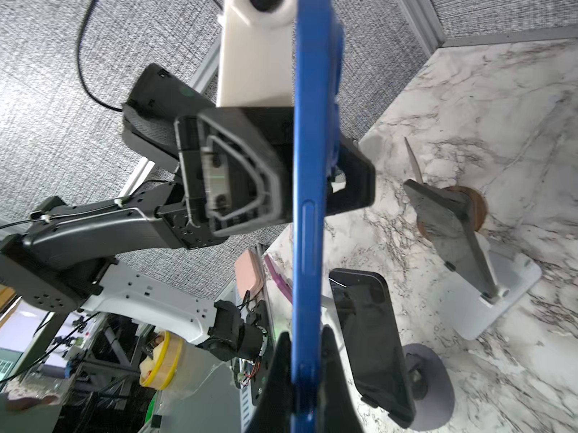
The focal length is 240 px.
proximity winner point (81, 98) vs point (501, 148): point (501, 148)
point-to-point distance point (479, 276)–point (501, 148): 9 in
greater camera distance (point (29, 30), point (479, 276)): point (29, 30)
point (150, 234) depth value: 11 in
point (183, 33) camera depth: 20 in
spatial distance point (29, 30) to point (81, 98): 5 in
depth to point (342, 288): 10 in
